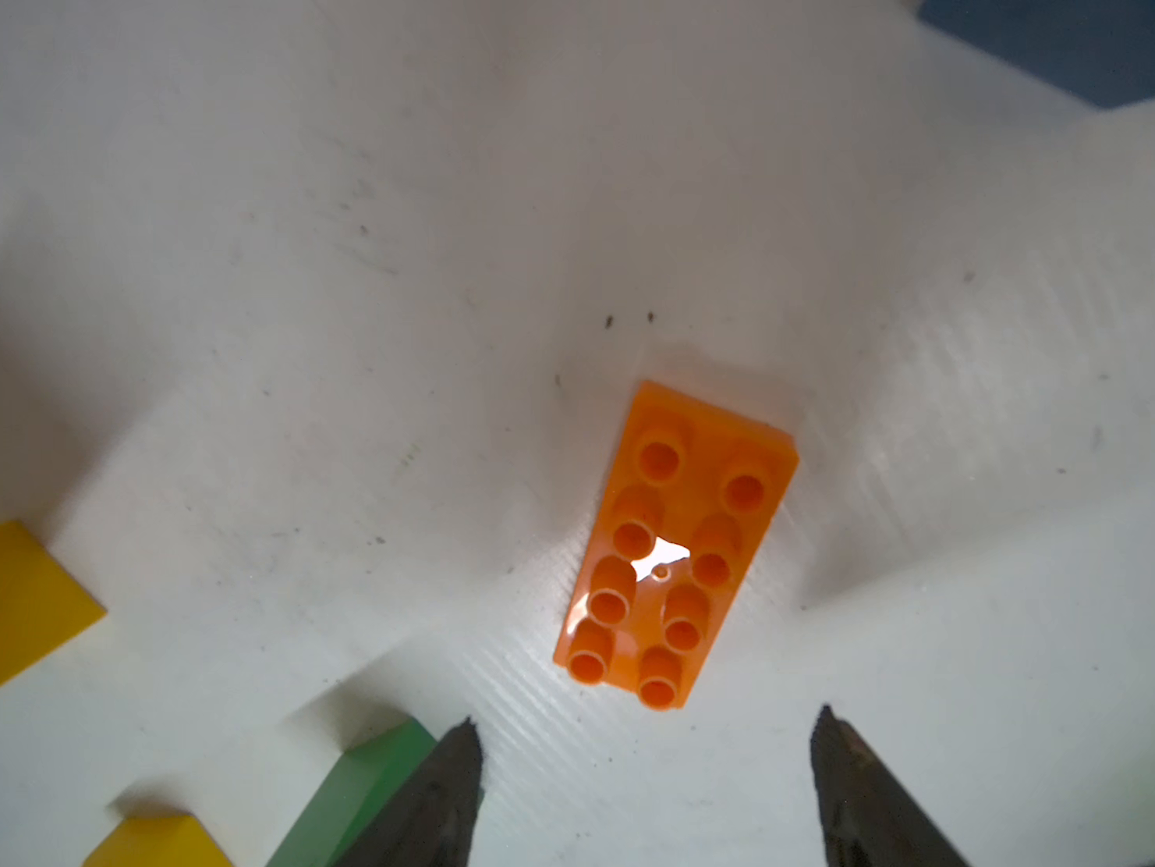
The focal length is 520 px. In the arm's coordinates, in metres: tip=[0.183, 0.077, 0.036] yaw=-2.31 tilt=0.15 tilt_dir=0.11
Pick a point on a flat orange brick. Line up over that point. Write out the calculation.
Flat orange brick: pixel (678, 543)
Going straight down, the gripper lands at: (649, 661)
Gap right in the image ≈ 0.005 m
Gap up in the image ≈ 0.027 m
Image right, in the arm's axes = (cos(yaw), sin(yaw)) = (cos(-2.31), sin(-2.31)) = (-0.674, -0.739)
Image up, in the arm's axes = (-sin(yaw), cos(yaw)) = (0.739, -0.674)
Move = gap right × image right + gap up × image up = 0.005 × (-0.674, -0.739) + 0.027 × (0.739, -0.674) = (0.017, -0.022) m
New position = tip + move = (0.183, 0.077) + (0.017, -0.022) = (0.200, 0.055) m
Distance to move = √(0.017² + (-0.022)²) = 0.028 m
Lined up before moving (within 0.02 m)? 0.028 ≥ 0.02, so no
